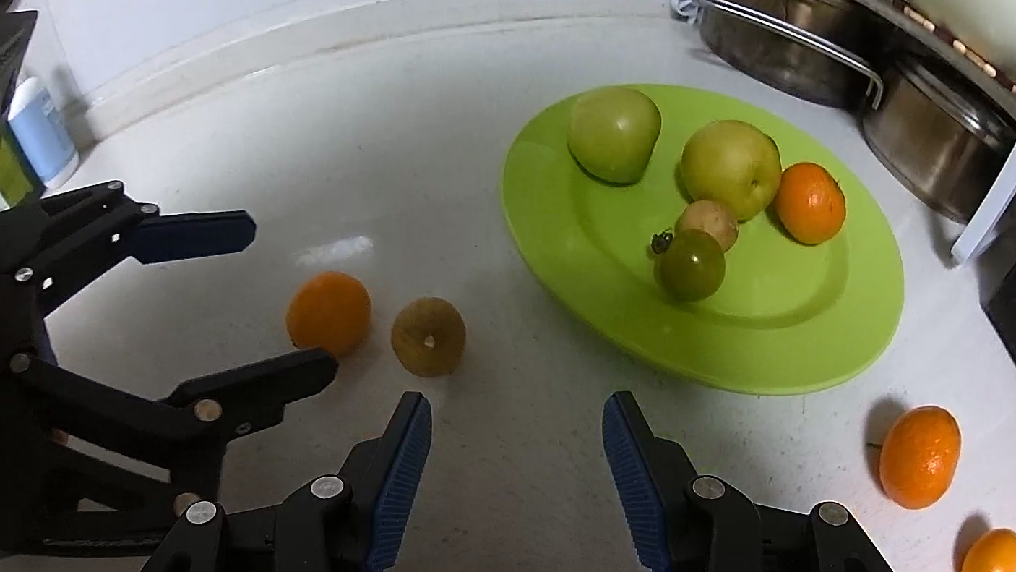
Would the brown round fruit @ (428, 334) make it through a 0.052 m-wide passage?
Yes
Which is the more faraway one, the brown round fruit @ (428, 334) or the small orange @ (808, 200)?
The small orange
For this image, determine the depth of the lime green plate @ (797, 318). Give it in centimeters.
Approx. 16.6 cm
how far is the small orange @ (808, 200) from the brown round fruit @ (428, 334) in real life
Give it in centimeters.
Approx. 18.2 cm
